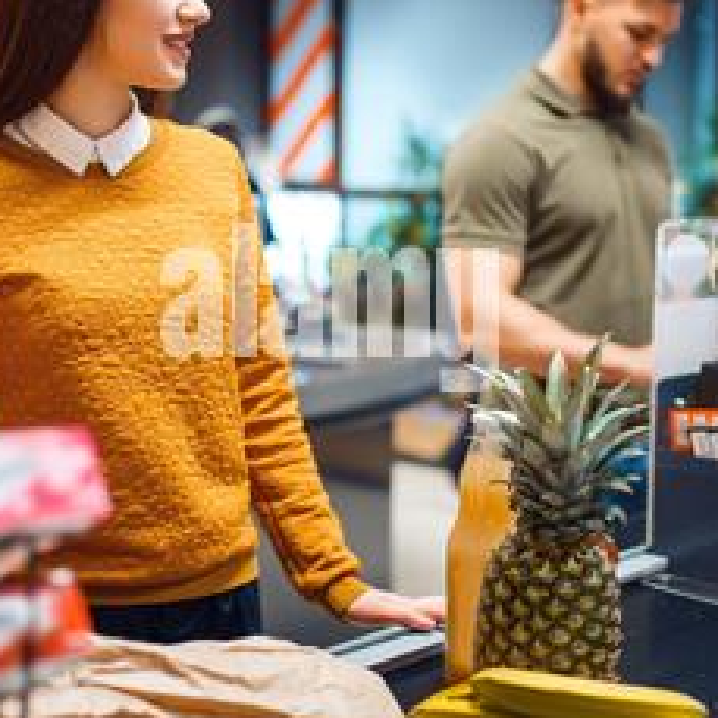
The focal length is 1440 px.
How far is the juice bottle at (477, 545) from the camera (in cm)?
139.6
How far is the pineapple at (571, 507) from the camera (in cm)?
130.3
